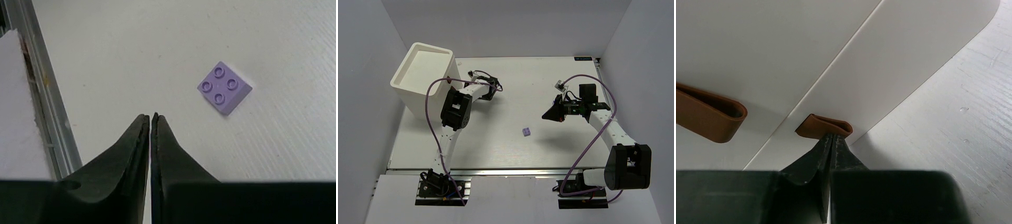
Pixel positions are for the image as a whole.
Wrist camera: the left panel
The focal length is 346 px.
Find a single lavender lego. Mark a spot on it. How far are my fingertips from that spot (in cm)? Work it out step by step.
Where the fingertips would meet: at (150, 123), depth ≈ 14.9 cm
Single lavender lego: at (223, 87), depth ≈ 28.6 cm
Ahead = object depth − fingertip depth = 28.6 − 14.9 = 13.7 cm
Right of the fingertips ≈ 5.5 cm
Down from the fingertips ≈ -1.5 cm
Total distance = √(ahead² + right² + down²) = √(13.7² + 5.5² + (-1.5)²) = 14.8 cm
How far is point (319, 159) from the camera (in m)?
0.253
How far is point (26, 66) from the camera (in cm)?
45.7
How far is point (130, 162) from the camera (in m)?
0.092
